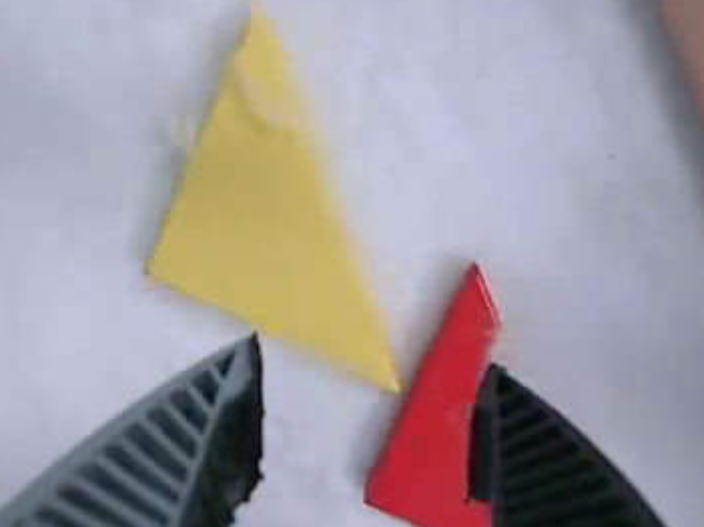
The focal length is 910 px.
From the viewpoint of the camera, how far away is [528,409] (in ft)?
0.405

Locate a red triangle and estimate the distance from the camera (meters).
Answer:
(442,421), 0.226 meters

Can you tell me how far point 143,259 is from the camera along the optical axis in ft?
0.704

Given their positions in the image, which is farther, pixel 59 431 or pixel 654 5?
pixel 59 431

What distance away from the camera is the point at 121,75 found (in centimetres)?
19.6

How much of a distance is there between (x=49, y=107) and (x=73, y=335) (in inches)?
2.27

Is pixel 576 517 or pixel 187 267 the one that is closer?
pixel 576 517

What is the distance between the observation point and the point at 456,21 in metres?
0.190

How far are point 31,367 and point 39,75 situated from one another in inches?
2.95

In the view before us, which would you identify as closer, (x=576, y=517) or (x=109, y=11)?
(x=576, y=517)

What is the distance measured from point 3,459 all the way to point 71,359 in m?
0.037

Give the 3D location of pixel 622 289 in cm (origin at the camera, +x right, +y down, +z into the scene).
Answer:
(6.3, 0.6, 21.8)

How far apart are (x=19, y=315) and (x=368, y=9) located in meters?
0.112

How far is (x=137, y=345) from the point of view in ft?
0.735

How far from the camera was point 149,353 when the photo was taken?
22.5 cm

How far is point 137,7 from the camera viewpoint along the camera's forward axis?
19.0cm

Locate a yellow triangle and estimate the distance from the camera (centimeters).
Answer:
(265, 243), 21.2 centimeters

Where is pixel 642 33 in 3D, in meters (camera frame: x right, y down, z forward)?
(0.060, -0.048, 0.191)

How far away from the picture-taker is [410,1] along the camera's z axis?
0.189 metres
